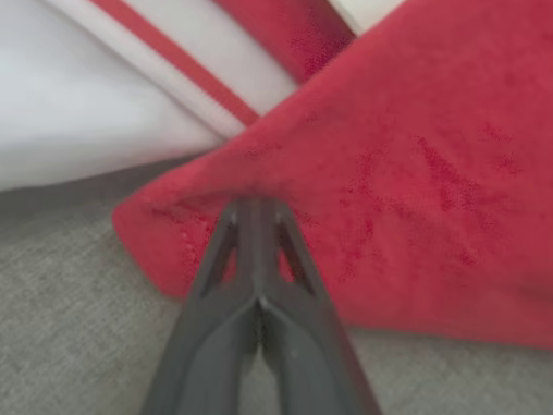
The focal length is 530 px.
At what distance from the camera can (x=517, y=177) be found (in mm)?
98

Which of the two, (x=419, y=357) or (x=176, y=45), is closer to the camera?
(x=176, y=45)

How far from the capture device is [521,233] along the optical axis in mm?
101

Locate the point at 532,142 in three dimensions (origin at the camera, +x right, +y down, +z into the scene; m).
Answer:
(0.046, -0.012, 0.096)

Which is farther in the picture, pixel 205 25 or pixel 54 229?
pixel 54 229

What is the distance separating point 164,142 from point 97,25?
0.022 metres

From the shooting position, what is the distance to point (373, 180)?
10.1cm

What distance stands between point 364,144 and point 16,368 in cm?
7.6

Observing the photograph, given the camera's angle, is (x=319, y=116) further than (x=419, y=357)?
No

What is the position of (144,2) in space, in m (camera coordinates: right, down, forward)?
(-0.022, -0.034, 0.086)

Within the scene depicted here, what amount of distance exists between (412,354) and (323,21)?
71 mm

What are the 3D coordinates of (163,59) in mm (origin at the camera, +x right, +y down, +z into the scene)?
(-18, -24, 86)

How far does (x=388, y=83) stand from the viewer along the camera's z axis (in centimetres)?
9.2

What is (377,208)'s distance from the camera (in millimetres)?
102

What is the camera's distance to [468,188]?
10.0cm

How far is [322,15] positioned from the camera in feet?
0.321

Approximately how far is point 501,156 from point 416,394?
52 millimetres

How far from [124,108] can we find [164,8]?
1.8 cm

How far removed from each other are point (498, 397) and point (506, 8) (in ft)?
0.261

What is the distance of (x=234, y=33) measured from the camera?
9.2 centimetres

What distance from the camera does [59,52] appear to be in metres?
0.087
